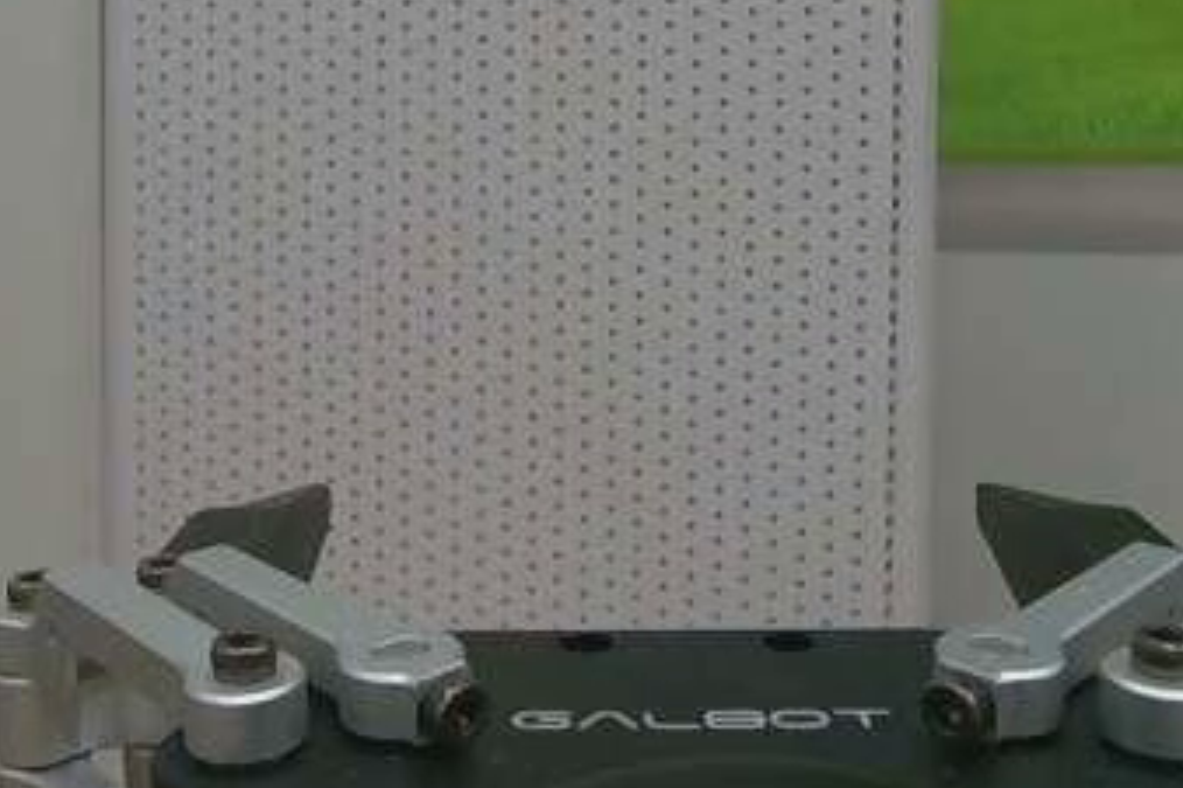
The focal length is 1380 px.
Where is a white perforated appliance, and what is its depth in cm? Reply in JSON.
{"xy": [523, 36], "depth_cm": 86.9}
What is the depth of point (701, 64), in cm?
85.0
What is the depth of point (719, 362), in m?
0.854
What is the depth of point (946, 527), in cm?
135.2
